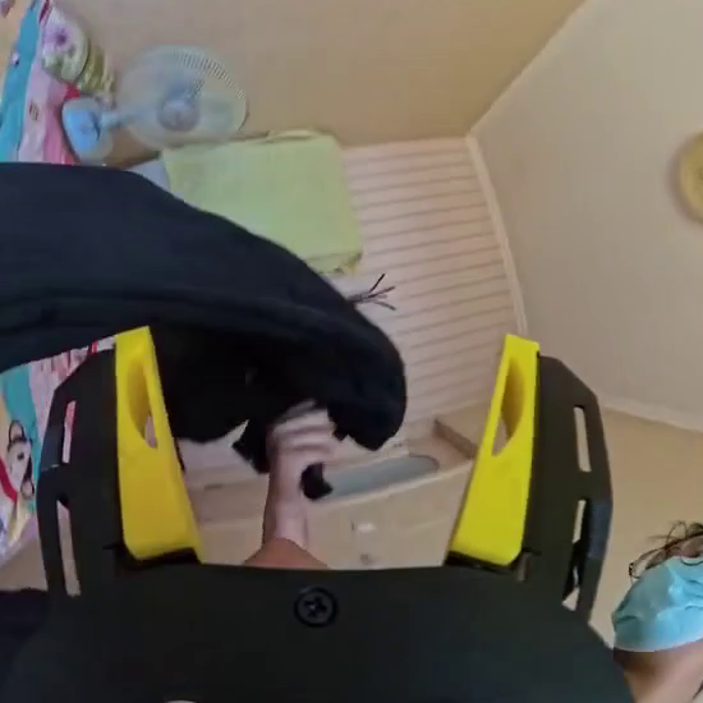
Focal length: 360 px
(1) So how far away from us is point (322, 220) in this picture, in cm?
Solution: 239.1 cm
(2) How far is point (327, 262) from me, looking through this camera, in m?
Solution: 2.542 m
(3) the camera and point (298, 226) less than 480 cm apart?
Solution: yes
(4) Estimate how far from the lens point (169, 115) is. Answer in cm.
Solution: 115.1 cm
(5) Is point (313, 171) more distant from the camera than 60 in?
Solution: yes
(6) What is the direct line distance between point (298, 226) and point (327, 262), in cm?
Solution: 34.8 cm
